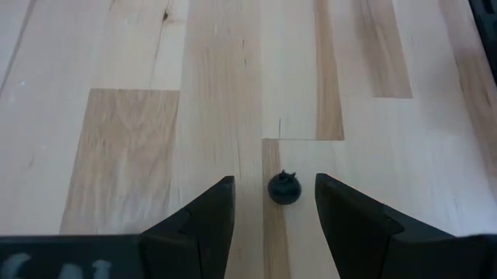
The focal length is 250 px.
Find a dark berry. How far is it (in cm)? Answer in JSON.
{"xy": [283, 188], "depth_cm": 11.4}
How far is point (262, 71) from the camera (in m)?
0.140
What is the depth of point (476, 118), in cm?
14.0
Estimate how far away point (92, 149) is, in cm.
12.1
